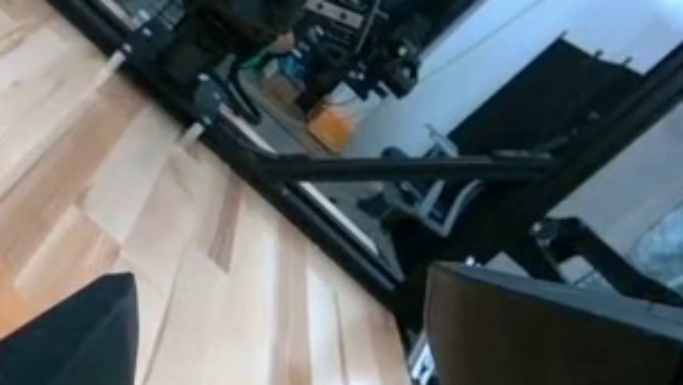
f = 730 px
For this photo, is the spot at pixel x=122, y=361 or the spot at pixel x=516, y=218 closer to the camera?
The spot at pixel x=122, y=361

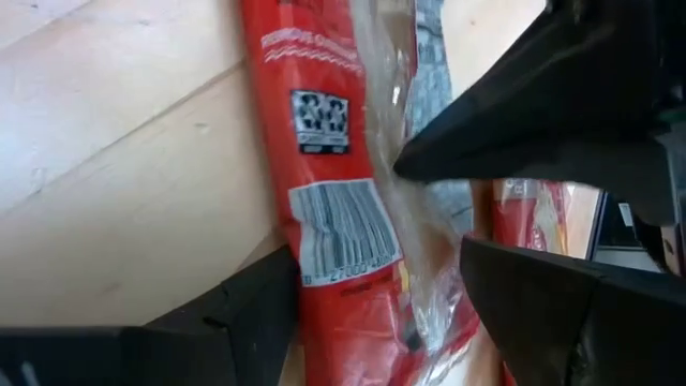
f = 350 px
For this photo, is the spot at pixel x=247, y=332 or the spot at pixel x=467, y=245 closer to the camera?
The spot at pixel x=247, y=332

